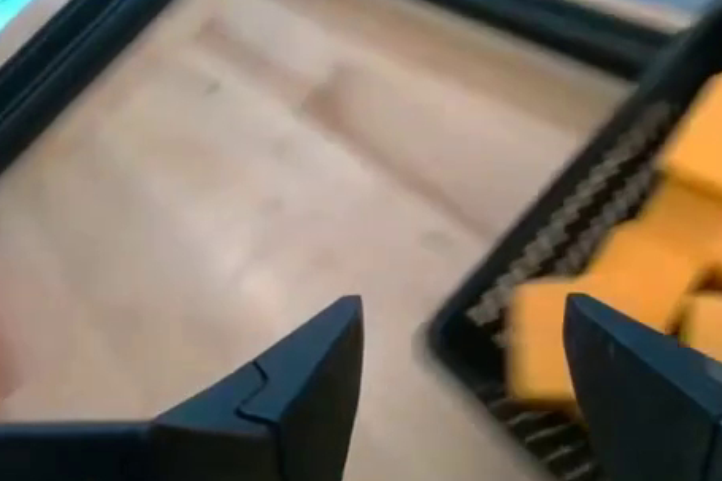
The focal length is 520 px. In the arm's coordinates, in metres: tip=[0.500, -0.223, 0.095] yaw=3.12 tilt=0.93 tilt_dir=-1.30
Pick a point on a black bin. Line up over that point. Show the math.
Black bin: at (459, 332)
Where the gripper would land: (513, 365)
Gap right in the image ≈ -0.016 m
Gap up in the image ≈ 0.013 m
Image right, in the arm's axes = (cos(yaw), sin(yaw)) = (cos(3.12), sin(3.12)) = (-1.000, 0.022)
Image up, in the arm's axes = (-sin(yaw), cos(yaw)) = (-0.022, -1.000)
Move = gap right · image right + gap up · image up = -0.016 · (-1.000, 0.022) + 0.013 · (-0.022, -1.000) = (0.016, -0.013) m
Goal = tip + move = (0.500, -0.223) + (0.016, -0.013) = (0.516, -0.236) m
Length of the move = √(0.016² + (-0.013)²) = 0.021 m
Already lined up (within 0.02 m)? 0.021 ≥ 0.02, so no
